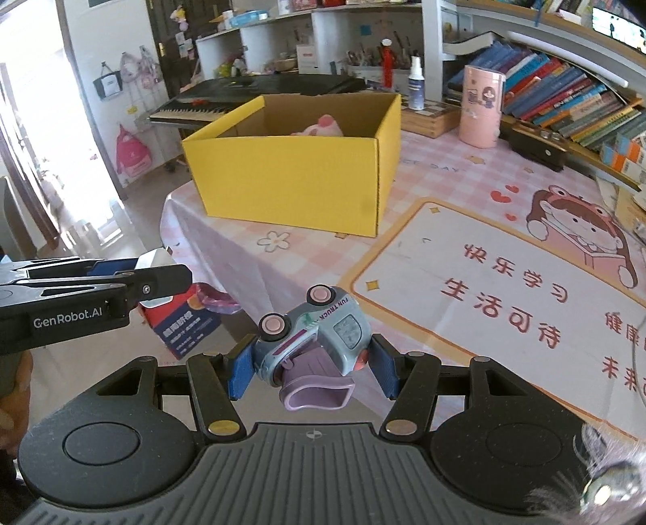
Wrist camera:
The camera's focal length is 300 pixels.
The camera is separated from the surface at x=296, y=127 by 48.0 centimetres.
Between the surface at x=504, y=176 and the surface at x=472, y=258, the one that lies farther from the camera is the surface at x=504, y=176.
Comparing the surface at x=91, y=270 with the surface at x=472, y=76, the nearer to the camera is the surface at x=91, y=270.
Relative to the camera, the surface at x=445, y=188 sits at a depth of 39.7 centimetres.
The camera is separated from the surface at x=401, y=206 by 37.3 centimetres.
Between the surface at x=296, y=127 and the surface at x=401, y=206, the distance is 23.9 centimetres.
